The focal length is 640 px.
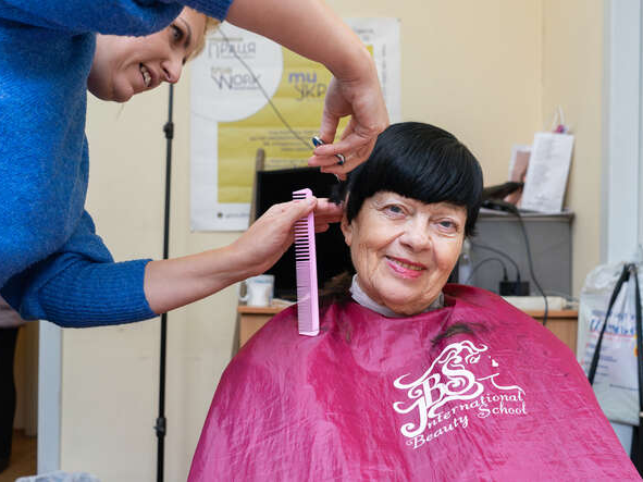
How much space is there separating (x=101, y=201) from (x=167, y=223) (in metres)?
0.43

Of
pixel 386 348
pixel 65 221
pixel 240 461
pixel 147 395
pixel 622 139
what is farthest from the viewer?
pixel 147 395

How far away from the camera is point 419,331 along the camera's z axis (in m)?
1.29

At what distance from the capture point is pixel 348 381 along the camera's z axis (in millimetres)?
1184

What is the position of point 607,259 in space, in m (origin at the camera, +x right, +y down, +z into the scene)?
(0.89, 0.06, 1.98)

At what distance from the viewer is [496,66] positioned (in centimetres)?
272

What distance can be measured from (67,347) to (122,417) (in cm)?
37

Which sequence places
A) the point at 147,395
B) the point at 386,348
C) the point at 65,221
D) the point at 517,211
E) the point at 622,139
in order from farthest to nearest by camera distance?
the point at 147,395 > the point at 517,211 > the point at 622,139 > the point at 386,348 > the point at 65,221

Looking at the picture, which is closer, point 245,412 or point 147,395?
point 245,412

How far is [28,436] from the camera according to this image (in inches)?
155

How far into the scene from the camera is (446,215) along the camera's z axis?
4.24ft

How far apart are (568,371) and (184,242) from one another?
1.89 m

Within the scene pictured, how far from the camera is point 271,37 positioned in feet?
2.07

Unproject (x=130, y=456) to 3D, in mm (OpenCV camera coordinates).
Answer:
(-808, 909, 2716)

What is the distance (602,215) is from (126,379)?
1.97m

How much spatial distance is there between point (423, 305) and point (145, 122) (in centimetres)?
183

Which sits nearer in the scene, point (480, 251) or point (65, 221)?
point (65, 221)

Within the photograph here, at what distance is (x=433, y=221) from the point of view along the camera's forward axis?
1294mm

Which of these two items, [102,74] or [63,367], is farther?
[63,367]

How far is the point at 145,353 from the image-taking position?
2.74 metres

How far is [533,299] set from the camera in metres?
2.06

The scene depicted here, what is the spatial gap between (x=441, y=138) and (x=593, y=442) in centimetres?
63

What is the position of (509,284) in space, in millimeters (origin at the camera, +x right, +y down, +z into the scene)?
(652, 151, 2223)
